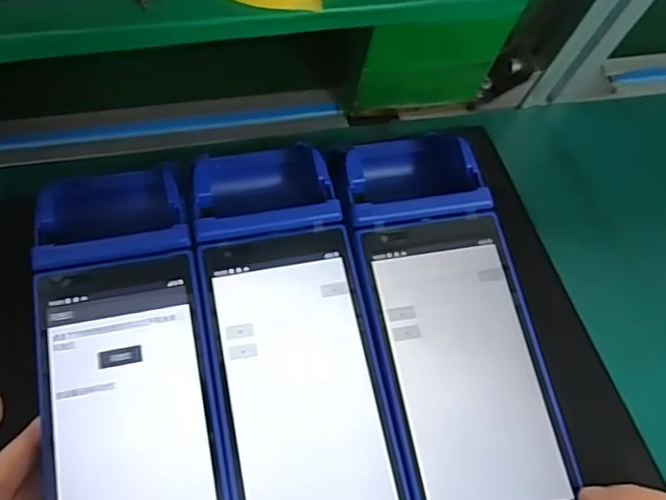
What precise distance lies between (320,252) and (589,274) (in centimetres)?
34.5

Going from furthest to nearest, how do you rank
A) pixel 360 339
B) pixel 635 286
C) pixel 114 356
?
pixel 635 286 → pixel 360 339 → pixel 114 356

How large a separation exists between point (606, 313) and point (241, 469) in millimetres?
402

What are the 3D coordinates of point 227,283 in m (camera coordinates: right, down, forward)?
(-0.055, 0.017, 0.275)

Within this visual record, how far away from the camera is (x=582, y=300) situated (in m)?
0.541

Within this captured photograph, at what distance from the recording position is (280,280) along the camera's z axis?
28.2 centimetres

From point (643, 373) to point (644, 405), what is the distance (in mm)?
27

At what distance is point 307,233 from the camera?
11.48 inches

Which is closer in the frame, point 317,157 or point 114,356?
point 114,356

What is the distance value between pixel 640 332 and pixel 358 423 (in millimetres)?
364

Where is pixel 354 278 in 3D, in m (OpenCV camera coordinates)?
(0.010, 0.014, 0.289)

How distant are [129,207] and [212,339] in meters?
0.106

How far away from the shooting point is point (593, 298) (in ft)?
1.768

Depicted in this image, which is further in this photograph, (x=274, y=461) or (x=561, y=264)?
(x=561, y=264)

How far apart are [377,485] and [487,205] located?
0.505 ft

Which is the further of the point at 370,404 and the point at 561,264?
the point at 561,264

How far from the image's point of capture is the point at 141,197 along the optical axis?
320 millimetres

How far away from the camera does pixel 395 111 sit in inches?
15.61

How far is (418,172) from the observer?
0.359 m

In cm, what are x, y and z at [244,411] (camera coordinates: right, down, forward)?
(-4.3, 7.6, 26.2)

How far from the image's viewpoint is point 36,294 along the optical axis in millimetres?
251

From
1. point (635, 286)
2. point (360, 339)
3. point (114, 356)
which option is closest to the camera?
point (114, 356)

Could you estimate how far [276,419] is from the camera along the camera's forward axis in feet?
0.873
